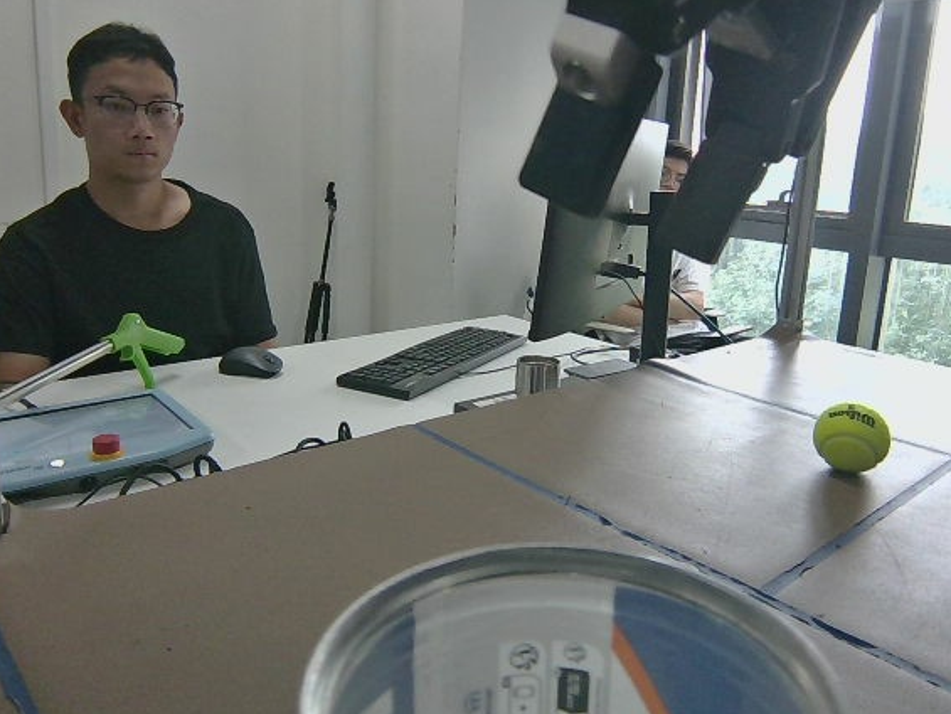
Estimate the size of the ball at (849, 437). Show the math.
True size ≈ 6.5 cm
Endpoints: (826, 461), (876, 411)
Size in the image = √((876 − 826)² + (461 − 411)²) = 71 px
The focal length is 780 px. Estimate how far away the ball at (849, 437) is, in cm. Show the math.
Distance from the camera = focal length × true size ÷ size in the image = 780 × 6.5 ÷ 71 = 71.4 cm
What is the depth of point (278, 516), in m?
0.608
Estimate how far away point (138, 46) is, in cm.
126.1
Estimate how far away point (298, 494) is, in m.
0.646
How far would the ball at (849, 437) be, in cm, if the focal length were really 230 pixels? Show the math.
Distance from the camera = focal length × true size ÷ size in the image = 230 × 6.5 ÷ 71 = 21.1 cm
